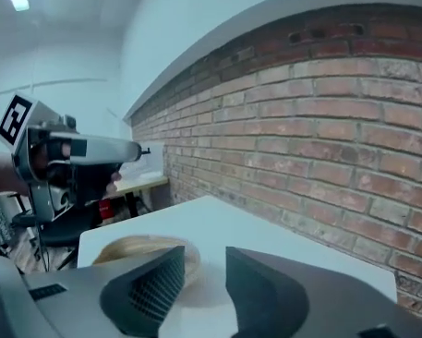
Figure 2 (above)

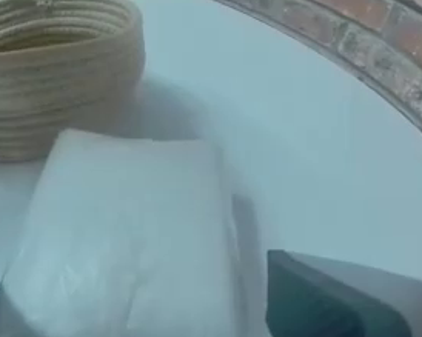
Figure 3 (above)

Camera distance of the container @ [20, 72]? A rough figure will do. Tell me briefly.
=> I'd estimate 0.09m.
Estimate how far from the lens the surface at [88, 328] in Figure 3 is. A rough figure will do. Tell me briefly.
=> It's roughly 0.06m from the lens.
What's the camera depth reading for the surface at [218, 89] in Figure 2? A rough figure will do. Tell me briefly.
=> About 0.58m.
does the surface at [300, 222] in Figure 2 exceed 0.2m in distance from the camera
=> yes
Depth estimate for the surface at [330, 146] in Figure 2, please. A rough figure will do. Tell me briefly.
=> Maybe 0.31m.
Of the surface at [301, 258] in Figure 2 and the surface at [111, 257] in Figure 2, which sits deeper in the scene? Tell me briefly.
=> It's the surface at [301, 258] in Figure 2.
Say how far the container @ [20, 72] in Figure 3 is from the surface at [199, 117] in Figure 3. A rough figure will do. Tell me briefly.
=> Around 0.15m, point to point.
